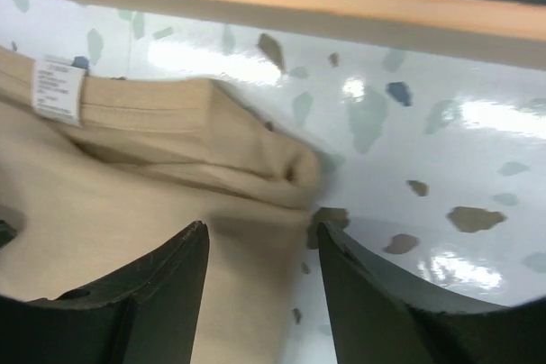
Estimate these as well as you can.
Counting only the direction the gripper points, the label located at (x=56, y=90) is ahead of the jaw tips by 7.2 cm.
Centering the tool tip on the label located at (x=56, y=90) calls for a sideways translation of 10.6 cm to the left.
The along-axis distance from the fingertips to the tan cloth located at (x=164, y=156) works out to 3.6 cm.
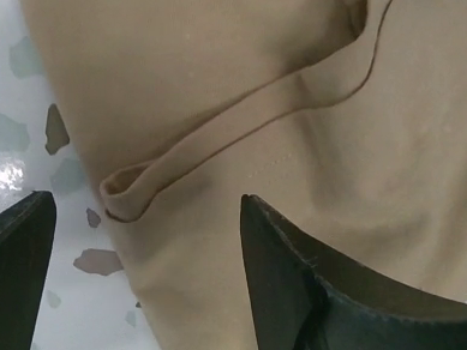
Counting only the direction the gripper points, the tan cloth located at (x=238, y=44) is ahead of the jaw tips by 5.3 cm.
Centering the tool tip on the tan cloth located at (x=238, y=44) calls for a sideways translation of 3.2 cm to the right.
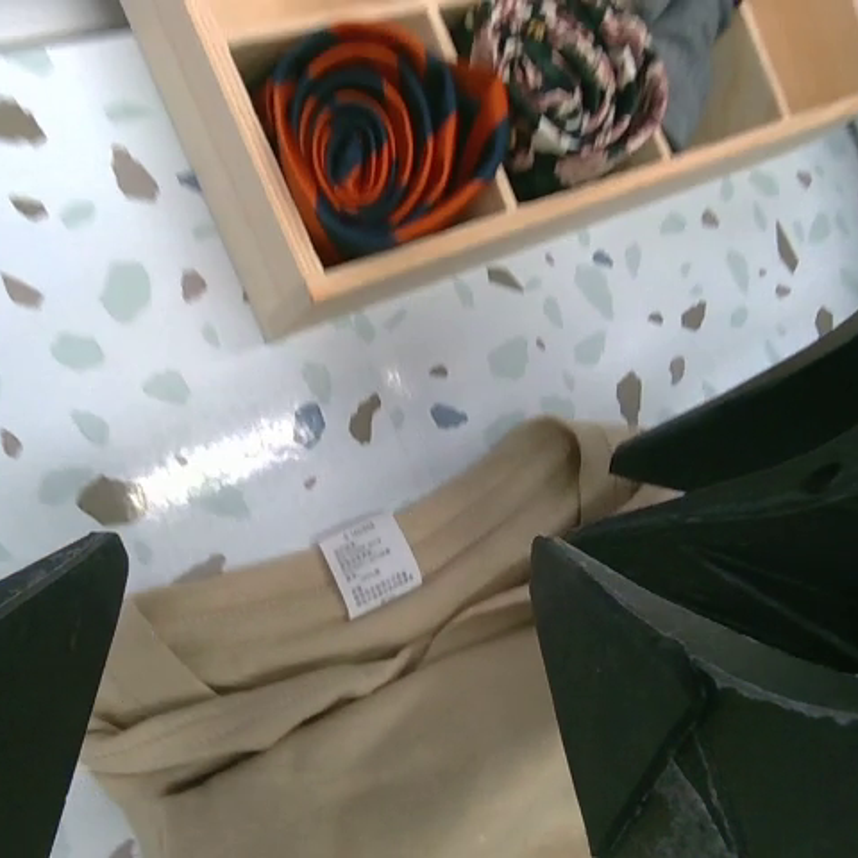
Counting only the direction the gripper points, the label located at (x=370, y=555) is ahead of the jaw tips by 5.4 cm.
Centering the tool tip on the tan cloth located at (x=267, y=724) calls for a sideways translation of 2.1 cm to the left.
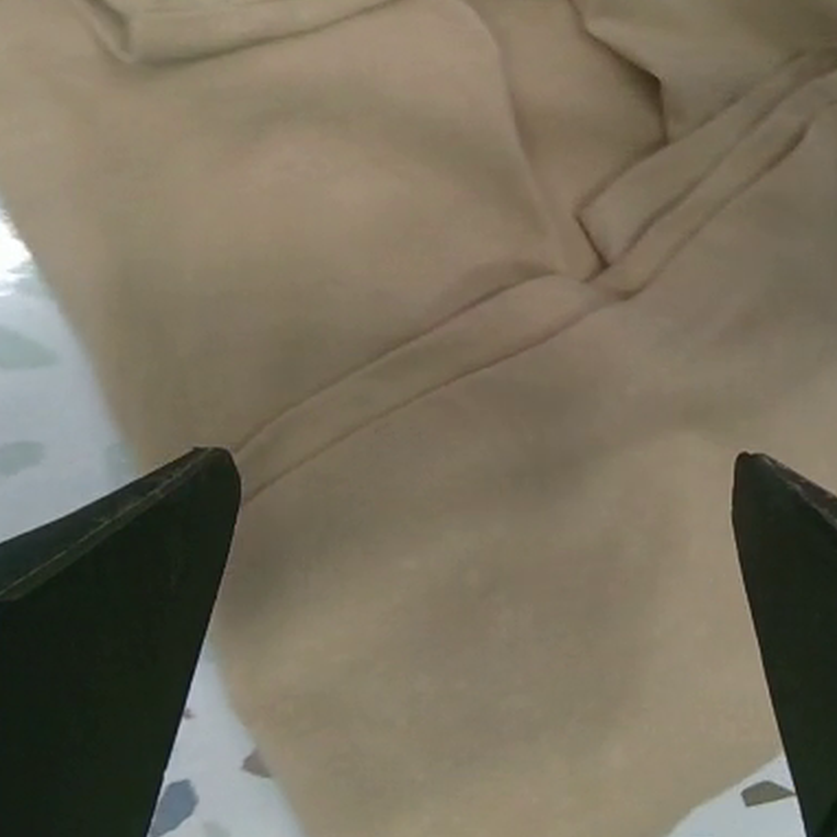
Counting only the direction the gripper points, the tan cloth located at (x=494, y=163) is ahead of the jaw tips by 8.8 cm.
